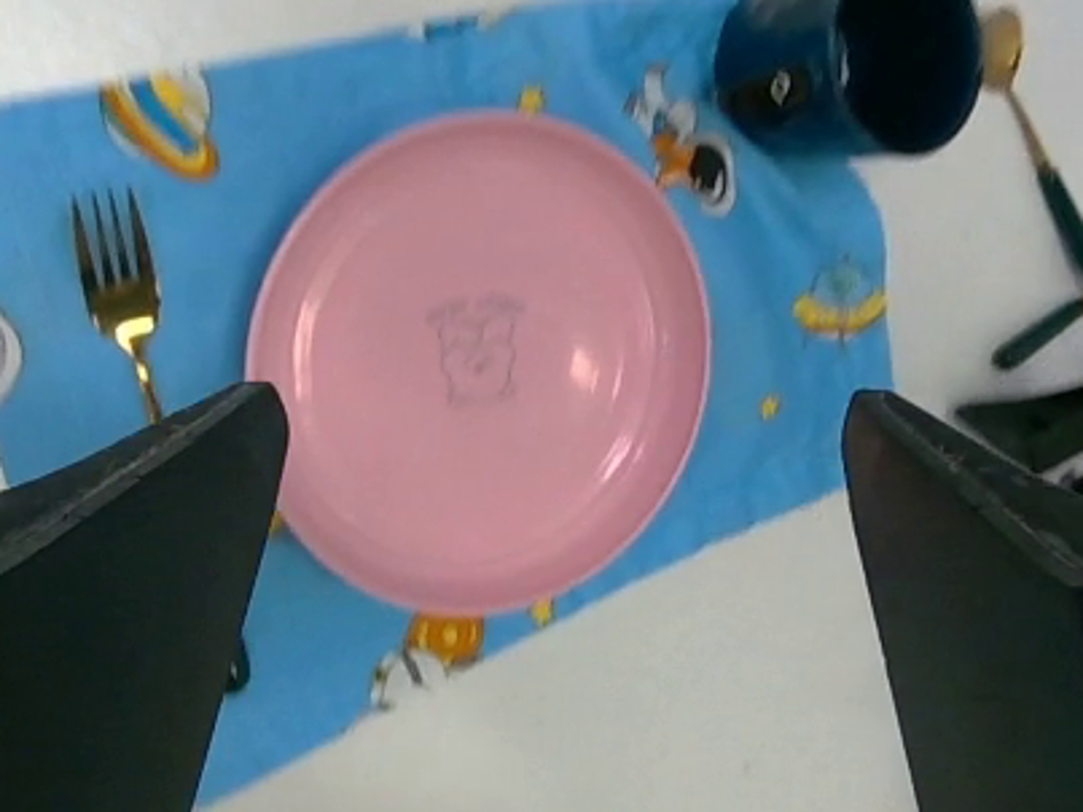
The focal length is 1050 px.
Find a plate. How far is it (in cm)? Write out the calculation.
Location: (479, 334)
Endpoints: (426, 124), (540, 597)
Size in pixels = sqrt((540 - 426)^2 + (597 - 124)^2) = 487 px
True size ≈ 19.8 cm
Depth = focal length * true size / size in pixels = 1050 * 19.8 / 487 = 42.7 cm
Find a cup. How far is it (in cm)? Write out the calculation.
Location: (812, 65)
Endpoints: (718, 49), (979, 49)
Size in pixels = 979 - 718 = 261 px
True size ≈ 11.4 cm
Depth = focal length * true size / size in pixels = 1050 * 11.4 / 261 = 45.9 cm
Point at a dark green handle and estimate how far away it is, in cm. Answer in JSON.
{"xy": [1076, 235], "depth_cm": 62.2}
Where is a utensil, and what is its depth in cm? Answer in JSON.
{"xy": [1062, 315], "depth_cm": 62.5}
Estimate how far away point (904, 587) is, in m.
0.123
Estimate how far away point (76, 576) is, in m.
0.094
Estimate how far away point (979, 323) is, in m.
0.593
